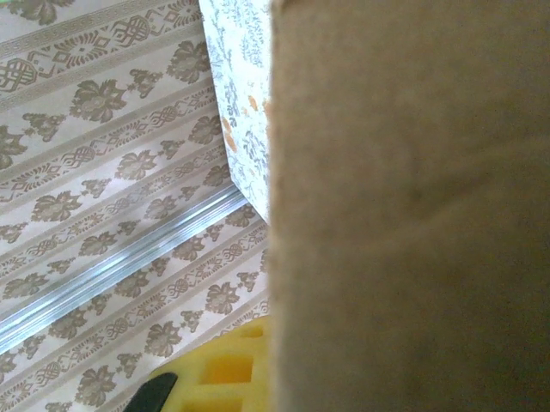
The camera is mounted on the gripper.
What depth would a depth sensor at the camera report for the point at (97, 262)? Use centimeters. Return JSON.
Answer:
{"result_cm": 67.7}
So how far away from us is the point at (41, 106) in this picture? Use centimeters. Return JSON.
Answer:
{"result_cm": 39.5}
Checking: how far is the point at (253, 243) from my camera right now? Use centimeters. Return JSON.
Answer:
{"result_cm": 74.6}
the depth at the point at (118, 368)? Use centimeters. Return JSON.
Answer:
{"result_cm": 61.9}
